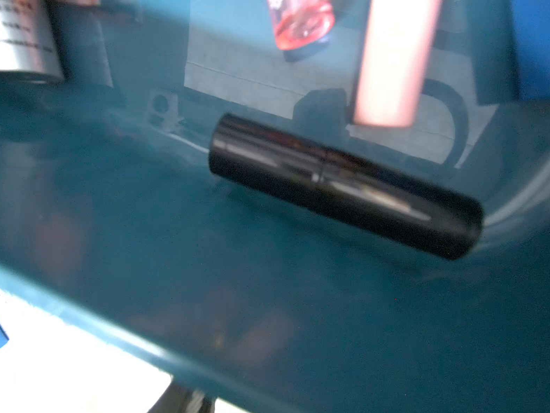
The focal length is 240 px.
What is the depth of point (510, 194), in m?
0.075
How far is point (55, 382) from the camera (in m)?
0.164
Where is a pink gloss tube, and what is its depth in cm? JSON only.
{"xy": [402, 21], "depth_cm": 5.5}
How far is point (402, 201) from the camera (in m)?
0.075
